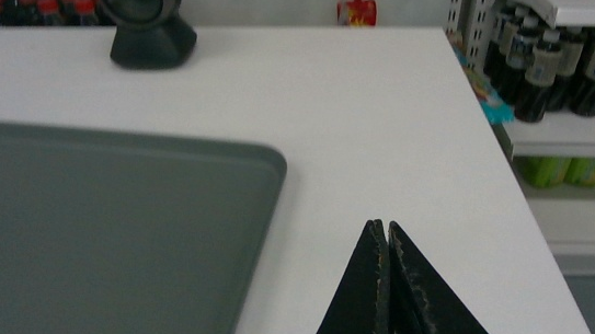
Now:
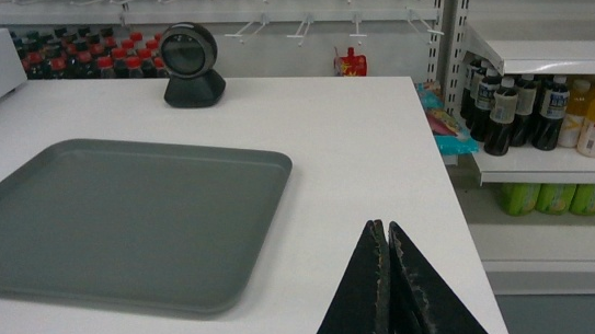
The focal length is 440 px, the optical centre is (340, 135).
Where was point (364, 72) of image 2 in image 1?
[373, 21]
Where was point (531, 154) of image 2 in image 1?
[570, 122]
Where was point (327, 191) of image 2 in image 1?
[339, 207]
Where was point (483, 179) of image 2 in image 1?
[514, 152]
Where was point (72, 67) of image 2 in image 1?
[14, 11]
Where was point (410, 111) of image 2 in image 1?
[447, 77]
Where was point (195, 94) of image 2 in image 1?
[153, 51]
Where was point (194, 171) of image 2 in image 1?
[142, 172]
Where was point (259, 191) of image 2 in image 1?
[237, 207]
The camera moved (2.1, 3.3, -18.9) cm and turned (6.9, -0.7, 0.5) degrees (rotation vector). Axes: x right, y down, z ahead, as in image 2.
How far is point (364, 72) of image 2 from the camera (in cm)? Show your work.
In image 1: (373, 21)
Lens distortion: small
With the camera's turn undone = (373, 21) rotated by (-6.9, 0.7, -0.5) degrees = (377, 76)
Shift in x = 377 − 364 = 13 px
Pixels from centre = 377 − 340 = 37 px
Depth = (focal length × move right − pixels from centre × move ahead) ÷ shift = (440 × 2.1 − 37 × (-18.9)) ÷ 13 = (924 − (-699.3)) ÷ 13 = 1623.3 ÷ 13 = 124.9 cm
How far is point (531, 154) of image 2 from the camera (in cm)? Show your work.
In image 1: (570, 122)
Lens distortion: small
With the camera's turn undone = (570, 122) rotated by (-6.9, 0.7, -0.5) degrees = (578, 173)
Shift in x = 578 − 531 = 47 px
Pixels from centre = 578 − 340 = 238 px
Depth = (focal length × move right − pixels from centre × move ahead) ÷ shift = (440 × 2.1 − 238 × (-18.9)) ÷ 47 = (924 − (-4498.2)) ÷ 47 = 5422.2 ÷ 47 = 115.4 cm
